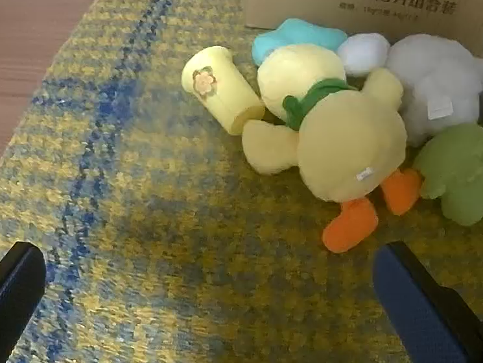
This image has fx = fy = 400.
from the camera's view, the white plush toy near (445, 81) is, relative to the yellow cup near (211, 75), on the right.
In the photo, the yellow plush duck near (344, 137) appears, relative to the white plush toy near (445, 81), more to the left.
For the yellow plush duck near (344, 137) versus the yellow cup near (211, 75) in the camera frame, the vertical direction is down.
